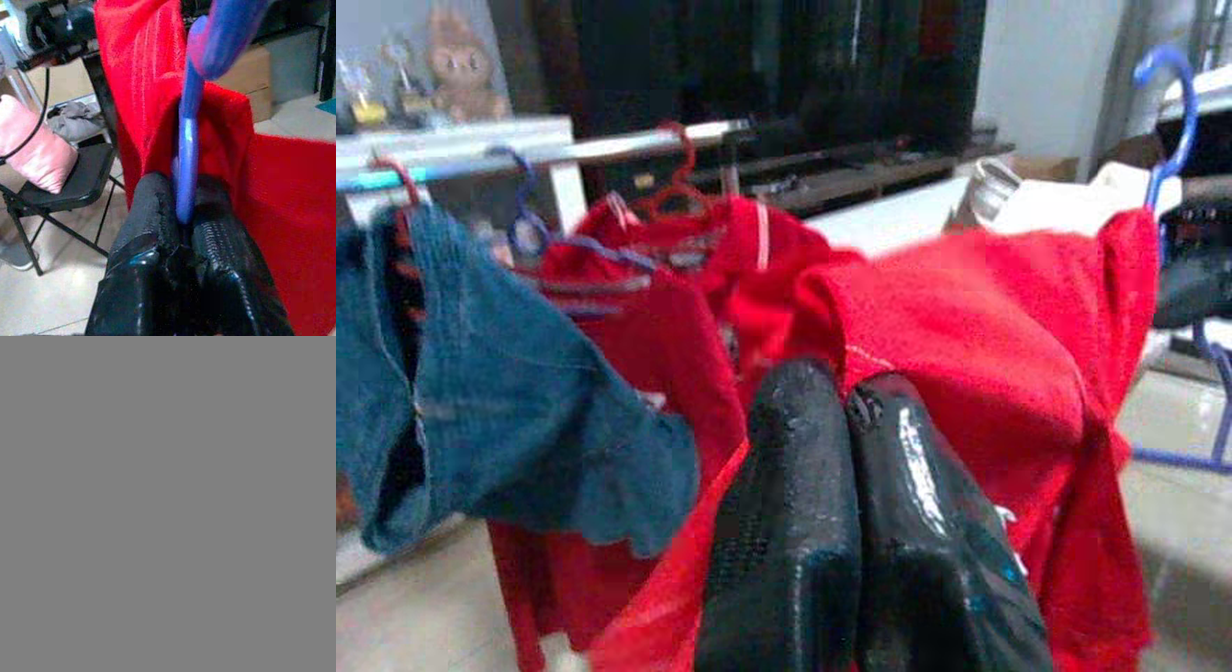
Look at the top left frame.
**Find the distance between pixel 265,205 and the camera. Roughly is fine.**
Roughly 10 centimeters.

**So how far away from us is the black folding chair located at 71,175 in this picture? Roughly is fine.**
Approximately 103 centimeters.

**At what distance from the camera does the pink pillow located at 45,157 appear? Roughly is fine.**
97 centimeters or so.

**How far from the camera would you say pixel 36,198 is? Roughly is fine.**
I'd say 96 centimeters.

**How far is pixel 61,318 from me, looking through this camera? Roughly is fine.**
I'd estimate 98 centimeters.

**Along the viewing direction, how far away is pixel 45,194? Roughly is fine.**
Looks like 97 centimeters.

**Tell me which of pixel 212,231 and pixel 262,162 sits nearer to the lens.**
Pixel 212,231 is closer to the camera.

